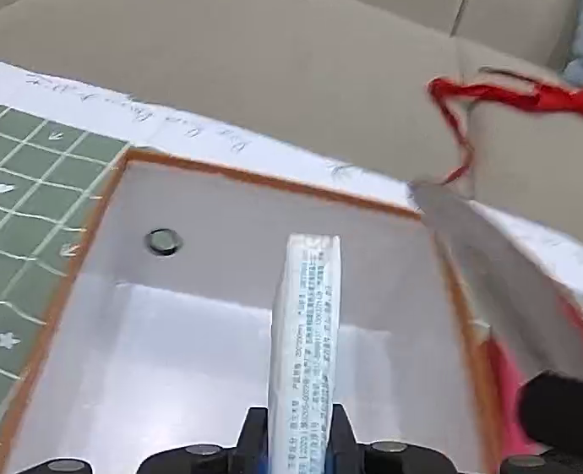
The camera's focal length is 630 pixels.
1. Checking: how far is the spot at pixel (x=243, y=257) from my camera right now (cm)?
It's 44.0 centimeters away.
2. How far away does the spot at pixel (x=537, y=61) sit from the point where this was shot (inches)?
48.2 inches, roughly.
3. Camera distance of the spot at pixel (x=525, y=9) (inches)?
It's 47.2 inches away.
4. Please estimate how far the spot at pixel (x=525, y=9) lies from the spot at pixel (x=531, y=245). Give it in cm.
They're about 76.9 centimeters apart.
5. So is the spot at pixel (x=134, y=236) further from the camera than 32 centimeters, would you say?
Yes.
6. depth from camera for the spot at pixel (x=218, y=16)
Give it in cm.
The spot at pixel (x=218, y=16) sits about 94.6 centimeters away.
